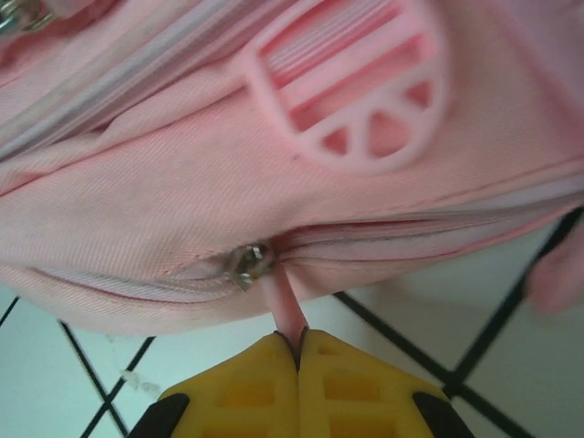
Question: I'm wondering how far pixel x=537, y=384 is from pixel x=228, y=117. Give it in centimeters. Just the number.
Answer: 10.3

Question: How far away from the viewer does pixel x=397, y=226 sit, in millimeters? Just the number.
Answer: 100

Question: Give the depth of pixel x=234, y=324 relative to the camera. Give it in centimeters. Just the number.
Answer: 13.7

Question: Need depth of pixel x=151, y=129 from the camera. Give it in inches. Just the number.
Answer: 3.4

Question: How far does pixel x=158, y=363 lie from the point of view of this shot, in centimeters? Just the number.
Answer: 14.9

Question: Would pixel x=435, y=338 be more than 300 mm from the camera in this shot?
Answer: No

